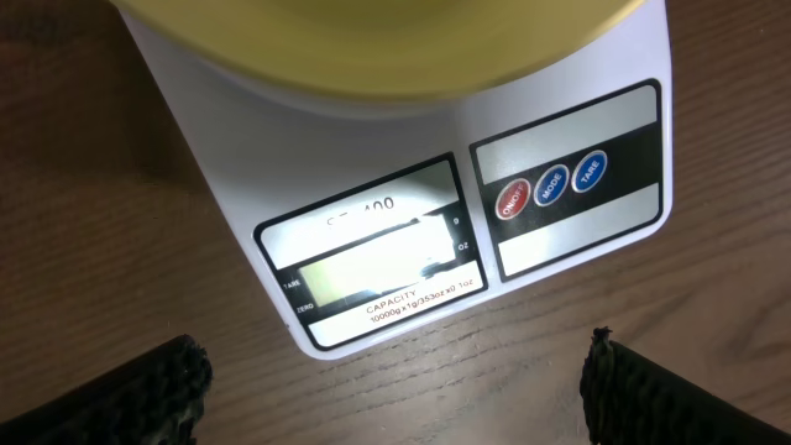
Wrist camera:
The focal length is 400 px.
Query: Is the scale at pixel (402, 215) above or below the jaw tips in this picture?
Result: In the picture, the scale at pixel (402, 215) is above the jaw tips.
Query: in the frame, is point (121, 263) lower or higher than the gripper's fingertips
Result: In the frame, point (121, 263) appears higher than the gripper's fingertips.
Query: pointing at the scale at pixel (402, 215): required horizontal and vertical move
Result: Move 0.1 in right and 0.6 in up to align with the scale at pixel (402, 215).
